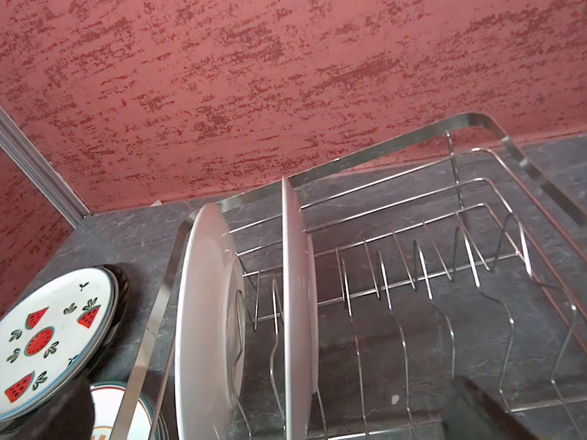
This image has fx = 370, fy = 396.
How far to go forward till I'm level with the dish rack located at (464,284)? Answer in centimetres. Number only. 19.7
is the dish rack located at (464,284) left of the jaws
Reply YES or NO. NO
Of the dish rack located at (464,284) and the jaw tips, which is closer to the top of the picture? the dish rack located at (464,284)
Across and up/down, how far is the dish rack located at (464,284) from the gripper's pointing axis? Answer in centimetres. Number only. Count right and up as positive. 18.3, -13.0
